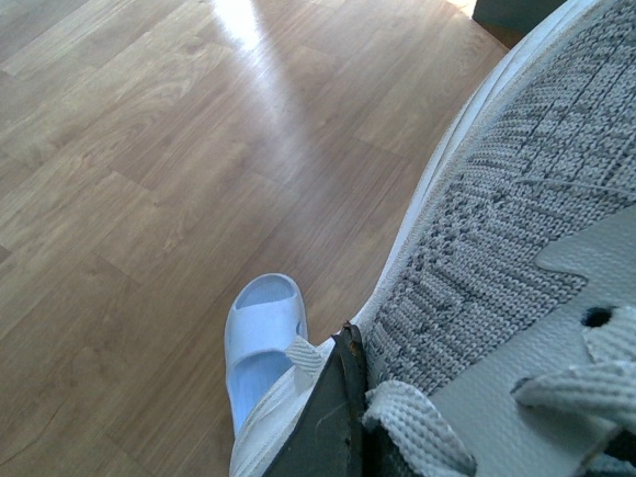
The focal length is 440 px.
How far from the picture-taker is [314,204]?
0.64 m

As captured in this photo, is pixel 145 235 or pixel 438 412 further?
pixel 145 235

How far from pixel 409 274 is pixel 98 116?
84.6 centimetres

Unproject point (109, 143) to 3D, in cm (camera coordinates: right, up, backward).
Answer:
(-35.8, 16.3, -75.2)

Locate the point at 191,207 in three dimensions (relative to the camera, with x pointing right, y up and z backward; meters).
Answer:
(-0.189, 0.046, -0.658)

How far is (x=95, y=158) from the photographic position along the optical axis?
2.417ft

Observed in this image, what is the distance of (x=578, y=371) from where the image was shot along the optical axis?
6.0cm

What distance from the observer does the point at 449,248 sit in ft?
0.29

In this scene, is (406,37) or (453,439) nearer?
(453,439)

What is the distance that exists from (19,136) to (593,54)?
36.58 inches

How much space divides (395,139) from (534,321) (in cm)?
64.2

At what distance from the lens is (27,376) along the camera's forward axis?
54.8 cm

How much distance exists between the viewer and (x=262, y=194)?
0.66 meters

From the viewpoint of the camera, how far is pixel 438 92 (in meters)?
0.73

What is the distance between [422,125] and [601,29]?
24.13 inches

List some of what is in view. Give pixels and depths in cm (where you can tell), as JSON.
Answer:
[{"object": "grey sneaker", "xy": [521, 227], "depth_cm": 7.9}, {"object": "slipper", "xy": [261, 330]}]

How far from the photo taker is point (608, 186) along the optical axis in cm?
7.2

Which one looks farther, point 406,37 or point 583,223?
point 406,37
